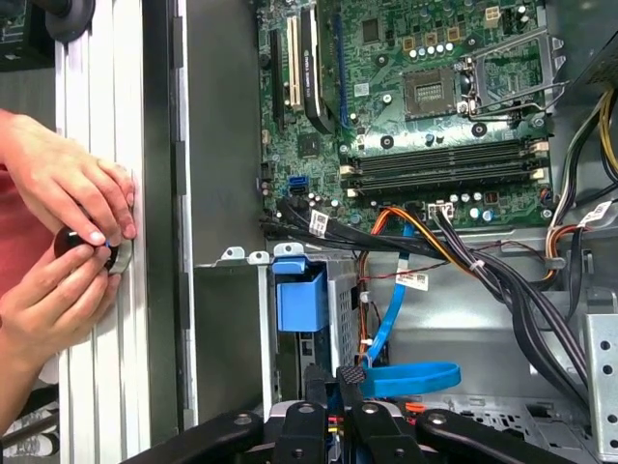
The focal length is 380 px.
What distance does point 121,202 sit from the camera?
41.4 cm

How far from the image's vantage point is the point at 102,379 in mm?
446

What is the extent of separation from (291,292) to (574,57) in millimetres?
251

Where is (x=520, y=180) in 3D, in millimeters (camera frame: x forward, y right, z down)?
(296, 167, -44)

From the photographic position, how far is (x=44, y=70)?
1.64 meters

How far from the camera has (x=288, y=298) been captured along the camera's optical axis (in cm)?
20.9

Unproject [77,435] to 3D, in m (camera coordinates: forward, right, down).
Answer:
(0.453, -0.273, 0.238)

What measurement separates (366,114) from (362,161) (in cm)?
4.5

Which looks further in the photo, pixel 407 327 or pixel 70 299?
pixel 70 299

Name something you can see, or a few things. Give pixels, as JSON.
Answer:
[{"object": "blue data cable", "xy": [410, 378]}]

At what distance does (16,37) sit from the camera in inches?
61.36

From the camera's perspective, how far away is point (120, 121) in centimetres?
45.8

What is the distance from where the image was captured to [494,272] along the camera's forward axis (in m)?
0.26

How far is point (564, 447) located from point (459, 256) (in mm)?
139

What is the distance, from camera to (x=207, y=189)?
248mm

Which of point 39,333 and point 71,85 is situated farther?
point 71,85

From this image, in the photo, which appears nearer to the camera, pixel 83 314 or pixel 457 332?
pixel 457 332

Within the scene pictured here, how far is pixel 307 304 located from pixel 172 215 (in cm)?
9.1
